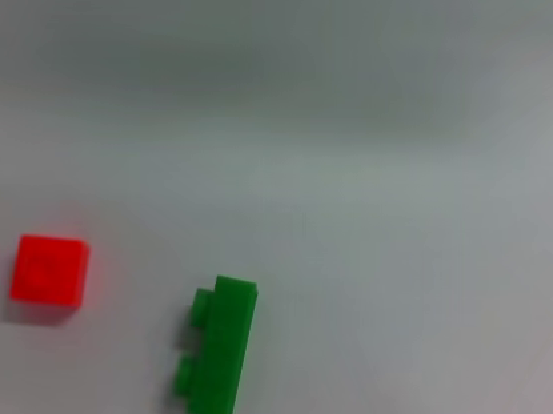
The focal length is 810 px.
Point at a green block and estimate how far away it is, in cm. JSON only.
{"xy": [205, 378], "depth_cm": 18.8}
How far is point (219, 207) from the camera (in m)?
0.209
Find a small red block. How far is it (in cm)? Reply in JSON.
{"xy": [48, 276], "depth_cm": 19.9}
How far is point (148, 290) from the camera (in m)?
0.203
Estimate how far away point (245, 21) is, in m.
0.225
